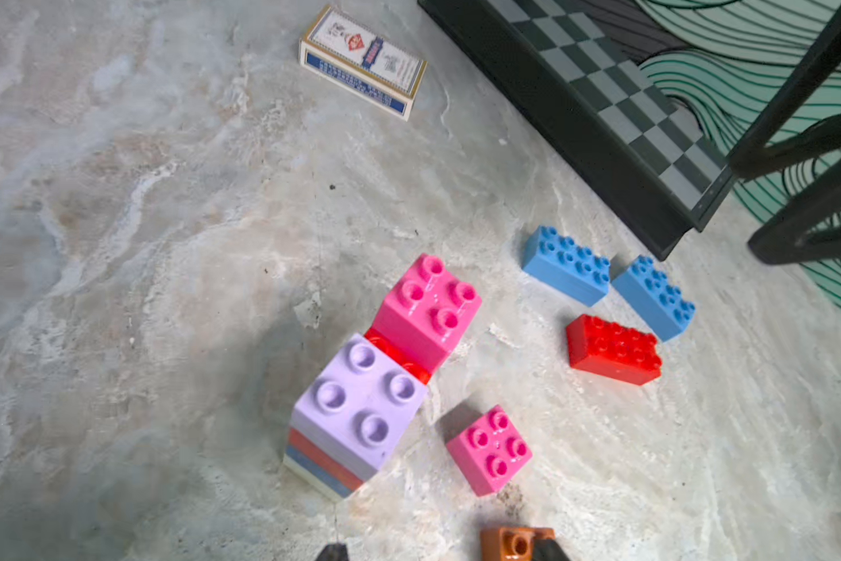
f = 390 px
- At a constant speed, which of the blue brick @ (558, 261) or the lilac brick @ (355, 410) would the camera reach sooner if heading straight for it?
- The lilac brick
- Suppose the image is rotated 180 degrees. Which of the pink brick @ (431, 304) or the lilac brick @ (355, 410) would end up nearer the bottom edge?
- The pink brick
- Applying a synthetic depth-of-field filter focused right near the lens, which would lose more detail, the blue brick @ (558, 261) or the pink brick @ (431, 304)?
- The blue brick
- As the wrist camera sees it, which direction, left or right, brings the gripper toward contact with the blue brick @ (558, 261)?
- Right
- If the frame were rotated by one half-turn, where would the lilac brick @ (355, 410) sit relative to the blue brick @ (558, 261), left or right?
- Right
